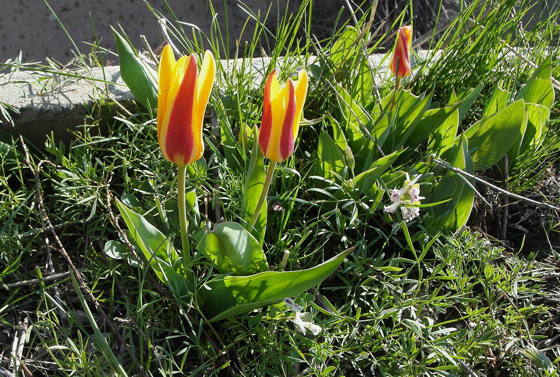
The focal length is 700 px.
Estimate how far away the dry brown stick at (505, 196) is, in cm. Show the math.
Opposite edges: (506, 154), (503, 240)
Actual size ≈ 7.1 cm
Apparent size = √((506 − 503)² + (240 − 154)²) = 86 px
Depth = focal length × actual size / apparent size = 700 × 7.1 / 86 = 57.8 cm
